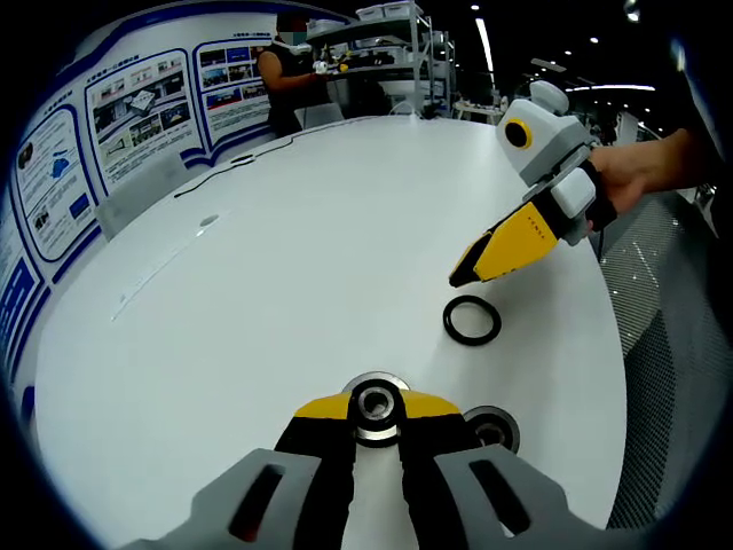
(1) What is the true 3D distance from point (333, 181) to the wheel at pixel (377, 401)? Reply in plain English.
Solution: ~38.4 cm
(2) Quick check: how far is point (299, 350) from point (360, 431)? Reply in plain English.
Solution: It comes to 8.1 cm.
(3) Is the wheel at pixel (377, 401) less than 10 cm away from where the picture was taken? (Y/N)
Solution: N
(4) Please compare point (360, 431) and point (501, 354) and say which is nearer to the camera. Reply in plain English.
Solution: point (360, 431)
